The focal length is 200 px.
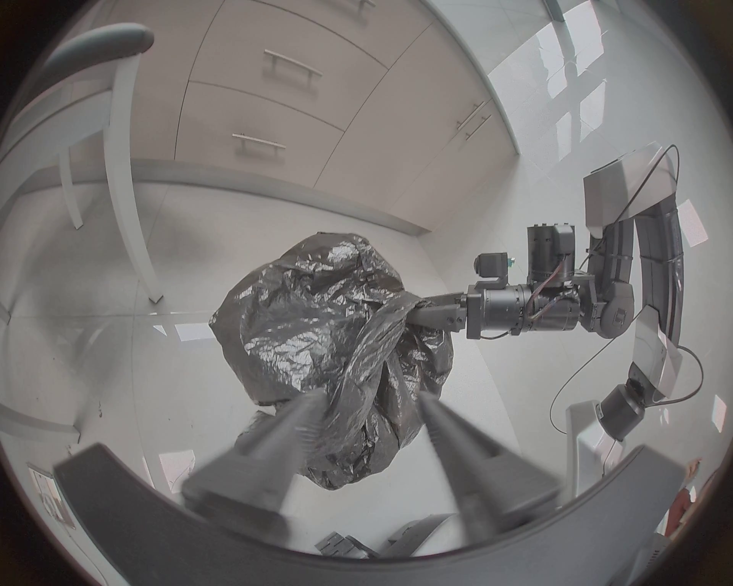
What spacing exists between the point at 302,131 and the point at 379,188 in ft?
1.225

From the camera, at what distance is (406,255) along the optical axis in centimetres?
101.8

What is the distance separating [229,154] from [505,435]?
1.534 meters

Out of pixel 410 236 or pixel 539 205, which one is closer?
pixel 539 205

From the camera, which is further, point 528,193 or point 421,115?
point 528,193

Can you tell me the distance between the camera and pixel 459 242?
1021 millimetres

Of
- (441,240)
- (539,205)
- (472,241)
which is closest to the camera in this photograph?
(539,205)

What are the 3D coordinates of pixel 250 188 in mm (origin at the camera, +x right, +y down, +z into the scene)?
(-407, -372, 589)

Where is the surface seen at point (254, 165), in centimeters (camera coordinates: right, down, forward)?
(-33.1, -38.5, 47.9)

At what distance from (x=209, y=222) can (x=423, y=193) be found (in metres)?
0.854

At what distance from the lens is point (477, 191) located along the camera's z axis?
0.915m

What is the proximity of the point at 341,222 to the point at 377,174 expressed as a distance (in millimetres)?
255

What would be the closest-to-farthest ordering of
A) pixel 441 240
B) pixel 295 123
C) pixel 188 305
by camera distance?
pixel 188 305 → pixel 295 123 → pixel 441 240

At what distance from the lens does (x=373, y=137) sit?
0.533 m

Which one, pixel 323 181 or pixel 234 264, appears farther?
pixel 323 181

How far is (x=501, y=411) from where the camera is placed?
776mm

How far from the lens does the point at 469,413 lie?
0.650 meters

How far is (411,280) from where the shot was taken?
0.914 meters

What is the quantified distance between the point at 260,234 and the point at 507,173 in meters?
1.151

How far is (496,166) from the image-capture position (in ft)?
2.588

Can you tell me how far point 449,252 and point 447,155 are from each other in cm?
53.9

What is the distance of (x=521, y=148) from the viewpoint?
695mm

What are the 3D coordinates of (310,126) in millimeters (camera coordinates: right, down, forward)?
(-155, -470, 444)
